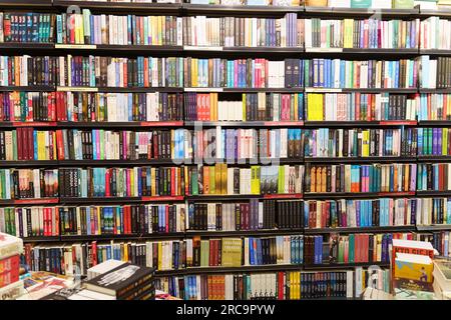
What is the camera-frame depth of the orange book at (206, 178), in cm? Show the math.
Opposite edges: (206, 166), (206, 194)
True size parallel to the image plane ≈ 22.9 cm
Size in pixels = 194 - 166 = 28 px
Focal length ≈ 350 px
Distance from the camera = focal length · true size / size in pixels = 350 · 22.9 / 28 = 286.2 cm
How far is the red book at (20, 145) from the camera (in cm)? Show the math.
Opposite edges: (20, 127), (22, 160)
True size parallel to the image plane ≈ 24.6 cm
Size in pixels = √((22 - 20)² + (160 - 127)²) = 33 px
Distance from the camera = focal length · true size / size in pixels = 350 · 24.6 / 33 = 260.9 cm
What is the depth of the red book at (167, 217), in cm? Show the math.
Opposite edges: (167, 204), (166, 233)
True size parallel to the image plane ≈ 22.4 cm
Size in pixels = √((167 - 166)² + (233 - 204)²) = 29 px
Distance from the camera = focal length · true size / size in pixels = 350 · 22.4 / 29 = 270.3 cm
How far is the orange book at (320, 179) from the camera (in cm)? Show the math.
Opposite edges: (321, 167), (320, 192)
True size parallel to the image plane ≈ 20.1 cm
Size in pixels = √((321 - 320)² + (192 - 167)²) = 25 px
Distance from the camera = focal length · true size / size in pixels = 350 · 20.1 / 25 = 281.4 cm
